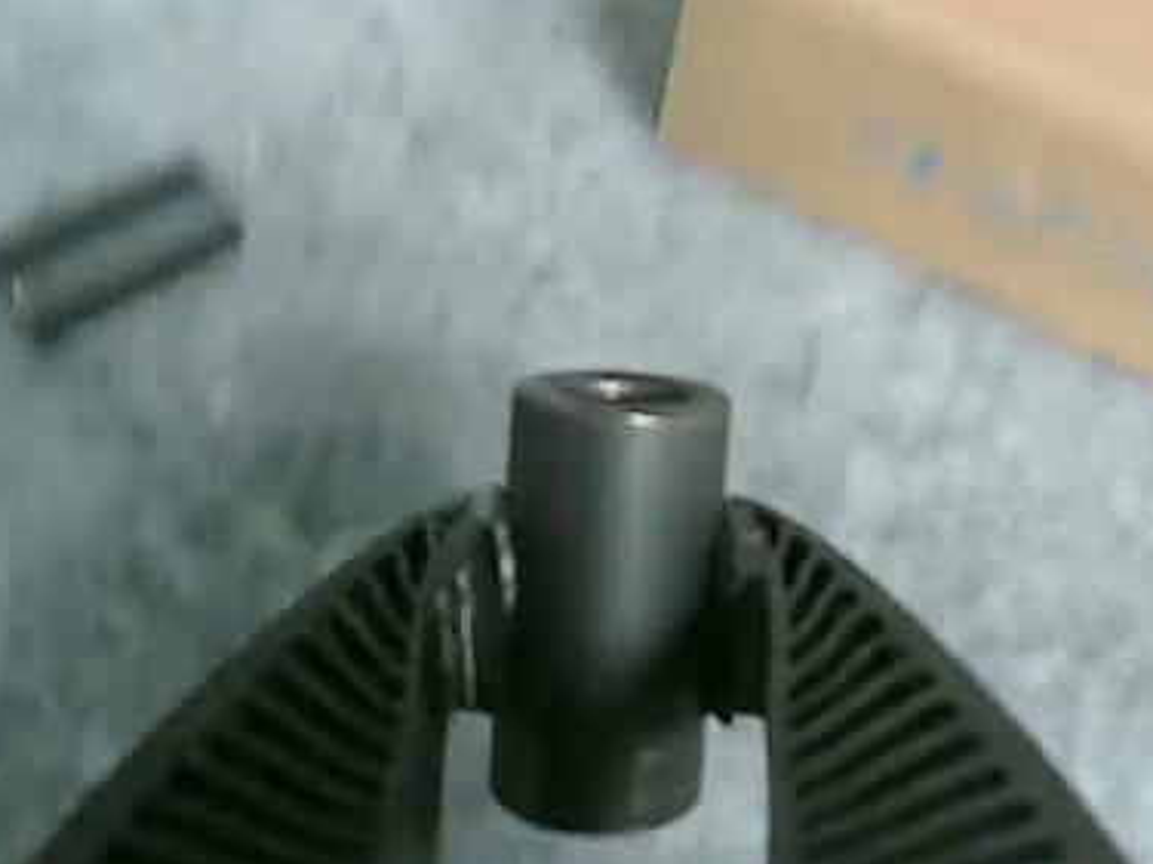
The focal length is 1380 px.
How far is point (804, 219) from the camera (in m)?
0.241
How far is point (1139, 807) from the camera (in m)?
0.187
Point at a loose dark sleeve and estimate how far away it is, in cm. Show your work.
Position in the image: (112, 244)
Edges: (4, 298), (221, 189)
Size in the image = √((221 - 4)² + (298 - 189)²) = 243 px
Actual size ≈ 3.4 cm
Depth = focal length × actual size / size in the image = 1380 × 3.4 / 243 = 19.3 cm
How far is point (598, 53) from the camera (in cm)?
25.8
